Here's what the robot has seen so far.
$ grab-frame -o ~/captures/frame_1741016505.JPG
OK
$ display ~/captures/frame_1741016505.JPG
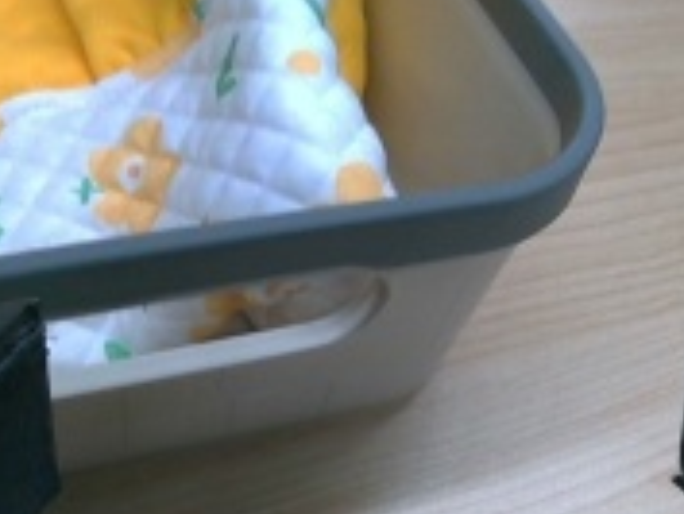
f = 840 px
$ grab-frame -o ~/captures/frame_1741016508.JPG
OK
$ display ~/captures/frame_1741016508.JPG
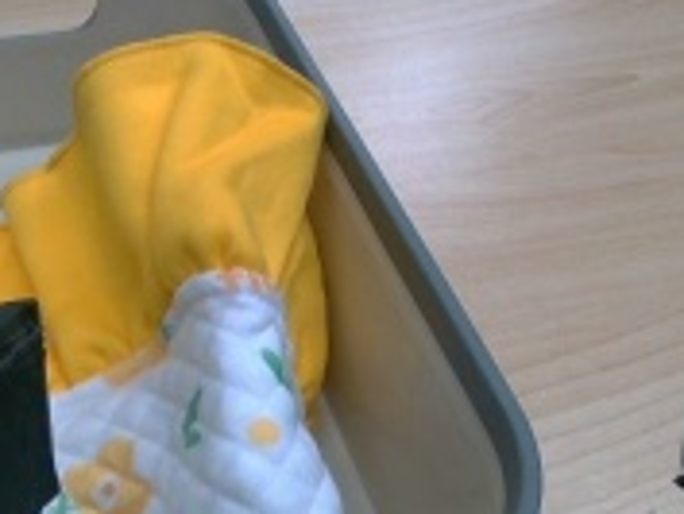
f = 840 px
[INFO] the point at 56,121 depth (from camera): 34.8 centimeters
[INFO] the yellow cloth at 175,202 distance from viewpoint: 20.8 centimeters
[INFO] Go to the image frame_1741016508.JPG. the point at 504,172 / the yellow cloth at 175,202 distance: 22.4 centimeters
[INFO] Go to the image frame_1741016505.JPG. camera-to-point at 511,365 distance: 24.0 centimeters
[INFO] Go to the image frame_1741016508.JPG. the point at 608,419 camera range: 30.8 centimeters
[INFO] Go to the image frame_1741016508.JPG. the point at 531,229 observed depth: 37.3 centimeters
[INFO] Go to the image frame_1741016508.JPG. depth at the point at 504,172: 39.8 centimeters
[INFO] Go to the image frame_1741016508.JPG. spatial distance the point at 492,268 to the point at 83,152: 17.9 centimeters
